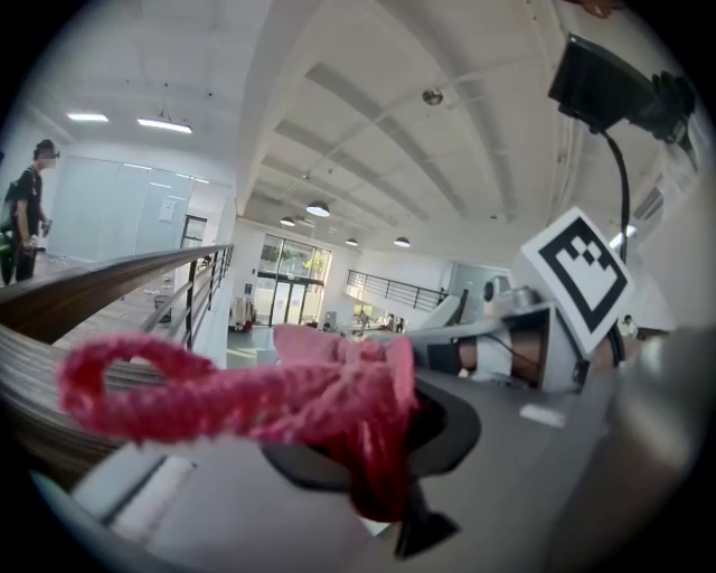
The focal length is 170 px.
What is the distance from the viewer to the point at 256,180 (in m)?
4.608

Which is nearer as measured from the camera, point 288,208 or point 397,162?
point 397,162

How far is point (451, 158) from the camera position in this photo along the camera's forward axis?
265.3cm

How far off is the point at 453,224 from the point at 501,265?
6.722ft

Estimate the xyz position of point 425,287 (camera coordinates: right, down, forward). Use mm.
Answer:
(2339, 322, 5803)

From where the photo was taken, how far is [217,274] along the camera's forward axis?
255.5 centimetres

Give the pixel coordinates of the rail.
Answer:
(78,294)

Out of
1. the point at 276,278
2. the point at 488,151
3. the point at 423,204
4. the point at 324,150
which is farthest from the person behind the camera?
the point at 276,278

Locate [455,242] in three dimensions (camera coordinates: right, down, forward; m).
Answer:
(3.093, -1.165, 4.969)

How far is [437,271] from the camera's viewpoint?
217.12 inches

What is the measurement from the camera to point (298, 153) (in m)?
3.325

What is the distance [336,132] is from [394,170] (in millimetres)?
1634

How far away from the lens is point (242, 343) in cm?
512.1

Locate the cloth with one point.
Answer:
(326, 386)

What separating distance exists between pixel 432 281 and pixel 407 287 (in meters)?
0.980

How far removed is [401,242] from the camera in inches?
198.79

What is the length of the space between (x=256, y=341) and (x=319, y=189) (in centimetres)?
583.7

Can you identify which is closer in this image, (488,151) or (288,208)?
(488,151)

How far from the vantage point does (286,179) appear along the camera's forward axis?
4487 millimetres
